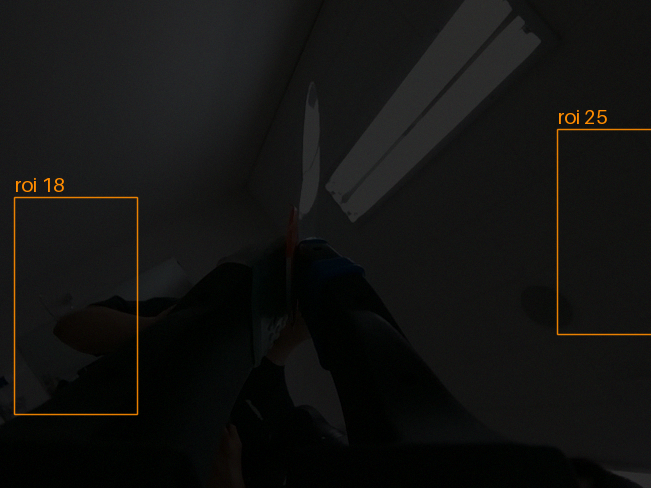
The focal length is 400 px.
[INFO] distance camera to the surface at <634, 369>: 4.3 feet
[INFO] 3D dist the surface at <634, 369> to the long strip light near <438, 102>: 3.6 feet
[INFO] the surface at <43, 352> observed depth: 6.8 feet
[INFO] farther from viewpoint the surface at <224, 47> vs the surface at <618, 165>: the surface at <224, 47>
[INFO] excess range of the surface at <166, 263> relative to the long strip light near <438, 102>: 3.8 feet
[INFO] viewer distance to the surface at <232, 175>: 7.6 feet
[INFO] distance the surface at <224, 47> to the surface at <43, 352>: 6.1 feet
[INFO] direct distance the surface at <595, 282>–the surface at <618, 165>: 1.3 feet
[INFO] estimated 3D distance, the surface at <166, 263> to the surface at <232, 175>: 2.2 feet
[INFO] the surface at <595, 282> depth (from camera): 4.0 feet
